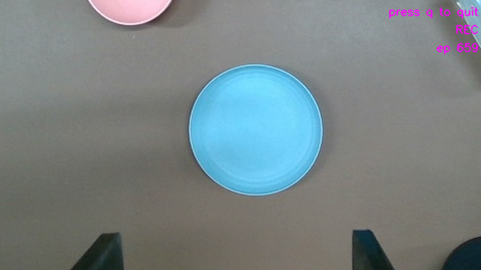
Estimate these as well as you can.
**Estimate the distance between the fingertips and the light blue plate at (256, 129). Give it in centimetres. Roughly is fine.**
I estimate 43 centimetres.

